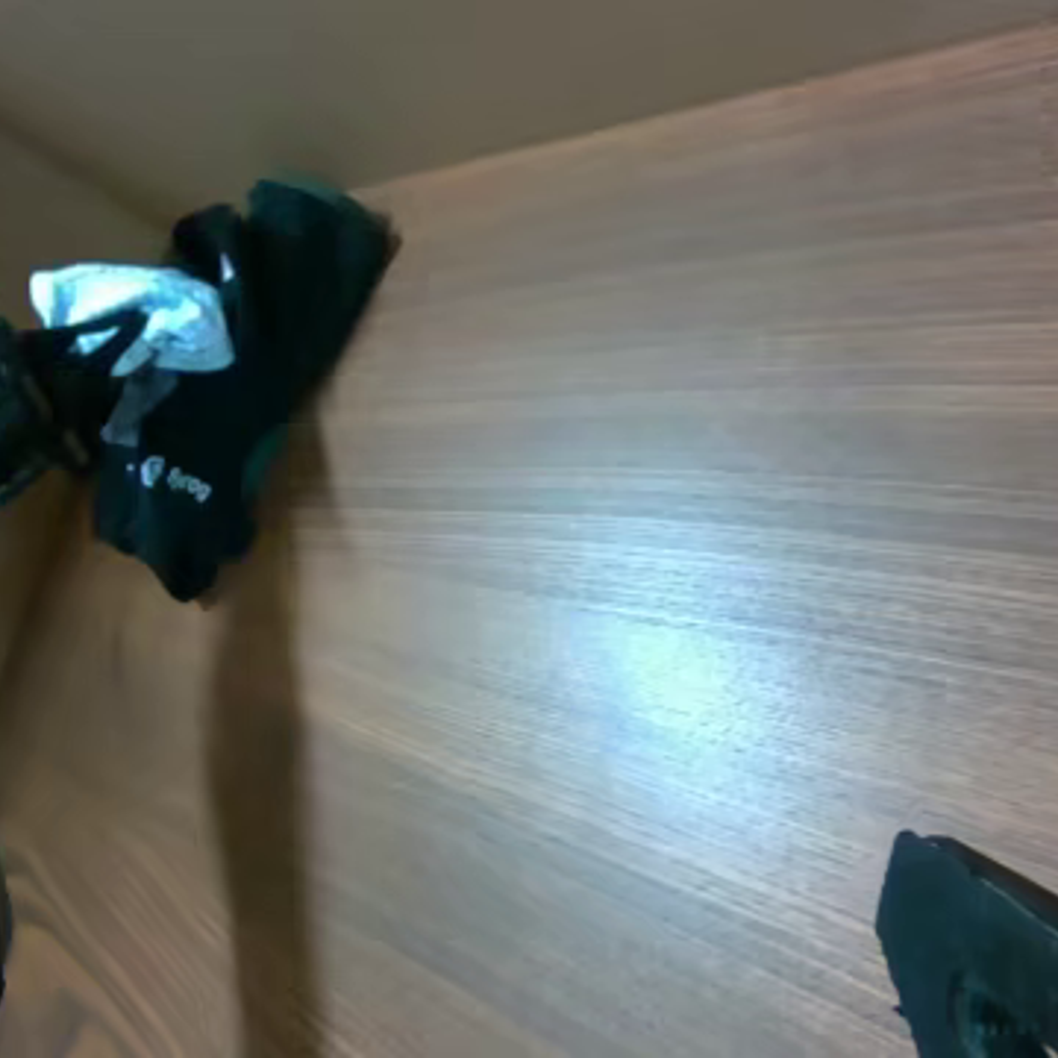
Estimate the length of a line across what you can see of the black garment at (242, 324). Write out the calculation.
Actual size ~ 29.1 cm
Edge pixels: (130, 555), (311, 185)
Size in the image = sqrt((311 - 130)**2 + (555 - 185)**2) = 412 px
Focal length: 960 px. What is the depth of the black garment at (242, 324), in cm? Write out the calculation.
Distance from the camera = focal length * actual size / size in the image = 960 * 29.1 / 412 = 67.8 cm
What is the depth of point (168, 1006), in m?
0.554
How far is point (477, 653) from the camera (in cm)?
48.7
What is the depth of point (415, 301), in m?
0.627
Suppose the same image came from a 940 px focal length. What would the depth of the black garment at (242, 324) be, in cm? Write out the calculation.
Distance from the camera = focal length * actual size / size in the image = 940 * 29.1 / 412 = 66.4 cm
